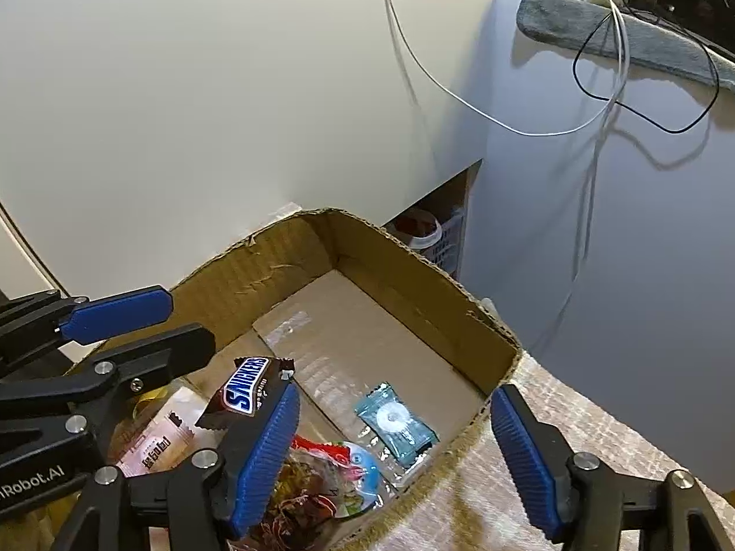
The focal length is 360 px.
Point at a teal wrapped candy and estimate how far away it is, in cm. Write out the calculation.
Position in the image: (396, 421)
Endpoints: (379, 439), (410, 410)
Size in the image = sqrt((410 - 379)**2 + (439 - 410)**2) = 42 px
True size ~ 2.3 cm
Distance from the camera = focal length * true size / size in the image = 360 * 2.3 / 42 = 19.7 cm
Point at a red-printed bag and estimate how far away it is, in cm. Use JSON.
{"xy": [320, 488], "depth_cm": 13.5}
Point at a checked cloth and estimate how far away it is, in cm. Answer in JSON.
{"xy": [478, 523], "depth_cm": 15.9}
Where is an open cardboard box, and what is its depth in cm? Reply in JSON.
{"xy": [425, 273], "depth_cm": 19.2}
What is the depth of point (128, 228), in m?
0.23
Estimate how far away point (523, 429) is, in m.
0.09
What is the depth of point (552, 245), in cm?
60.5
